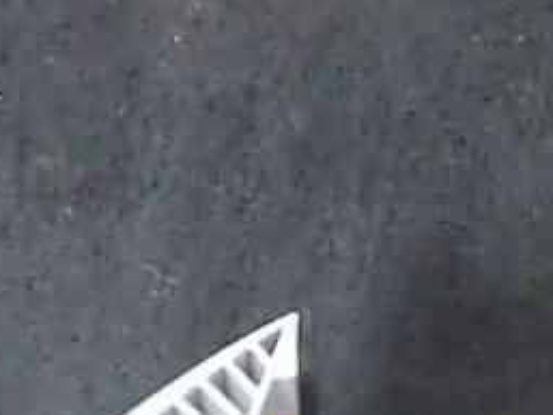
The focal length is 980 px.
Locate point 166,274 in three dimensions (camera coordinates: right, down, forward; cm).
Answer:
(-1.7, 1.0, 15.0)

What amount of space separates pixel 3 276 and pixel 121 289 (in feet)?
0.06

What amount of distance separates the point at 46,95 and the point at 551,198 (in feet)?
0.26

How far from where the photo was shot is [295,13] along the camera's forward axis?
149 mm

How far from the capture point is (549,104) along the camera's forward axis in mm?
142

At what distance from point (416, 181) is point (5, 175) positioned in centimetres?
6.3

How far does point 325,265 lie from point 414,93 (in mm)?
29

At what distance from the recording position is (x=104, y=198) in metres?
0.15

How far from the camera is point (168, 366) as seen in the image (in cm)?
14.9

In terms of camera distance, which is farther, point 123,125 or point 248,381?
point 123,125

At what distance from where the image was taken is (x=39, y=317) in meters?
0.15

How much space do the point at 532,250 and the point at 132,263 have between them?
2.37 inches

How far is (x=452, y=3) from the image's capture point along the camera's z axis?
14.6 centimetres

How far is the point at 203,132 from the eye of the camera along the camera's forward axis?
15.1 cm

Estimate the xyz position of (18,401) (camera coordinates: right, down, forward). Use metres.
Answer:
(-0.039, 0.029, 0.153)

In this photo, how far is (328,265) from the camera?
14.6cm

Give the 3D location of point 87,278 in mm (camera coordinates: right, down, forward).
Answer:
(-29, 11, 152)

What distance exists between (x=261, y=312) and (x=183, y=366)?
0.01m

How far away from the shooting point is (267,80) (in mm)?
150

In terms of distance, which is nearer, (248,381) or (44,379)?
(248,381)
